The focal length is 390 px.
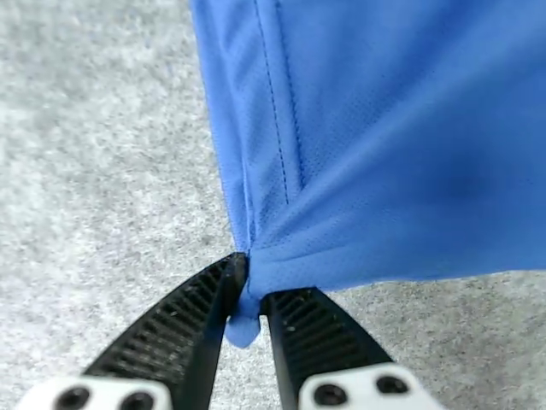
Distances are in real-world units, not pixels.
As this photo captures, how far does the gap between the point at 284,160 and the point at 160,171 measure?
0.043m

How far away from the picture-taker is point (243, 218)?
0.132 metres

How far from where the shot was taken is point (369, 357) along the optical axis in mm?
87

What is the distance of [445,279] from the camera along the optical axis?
0.473ft

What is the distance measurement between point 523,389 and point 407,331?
0.073 metres

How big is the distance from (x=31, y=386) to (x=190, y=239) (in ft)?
0.384

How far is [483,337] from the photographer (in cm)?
17.3

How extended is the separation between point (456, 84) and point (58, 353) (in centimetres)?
18.8

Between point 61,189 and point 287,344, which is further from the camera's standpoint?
point 61,189

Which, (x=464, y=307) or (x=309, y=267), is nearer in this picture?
(x=309, y=267)

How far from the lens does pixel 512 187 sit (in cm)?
13.3

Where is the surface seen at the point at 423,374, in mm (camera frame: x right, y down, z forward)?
(69, 78, 183)

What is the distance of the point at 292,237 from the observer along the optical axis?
5.11 inches

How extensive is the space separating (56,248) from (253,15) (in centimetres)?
10.8

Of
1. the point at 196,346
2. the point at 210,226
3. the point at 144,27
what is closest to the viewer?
the point at 196,346

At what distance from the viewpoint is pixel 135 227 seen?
0.141 metres

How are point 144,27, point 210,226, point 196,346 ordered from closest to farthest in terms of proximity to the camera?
1. point 196,346
2. point 144,27
3. point 210,226

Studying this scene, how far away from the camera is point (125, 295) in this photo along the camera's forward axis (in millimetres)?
155

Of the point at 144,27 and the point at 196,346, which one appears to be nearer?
the point at 196,346

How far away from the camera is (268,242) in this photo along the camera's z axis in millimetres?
131

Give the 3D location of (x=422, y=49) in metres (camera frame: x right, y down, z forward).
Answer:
(0.044, -0.046, 0.115)

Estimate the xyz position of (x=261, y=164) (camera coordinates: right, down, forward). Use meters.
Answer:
(-0.004, -0.013, 0.124)
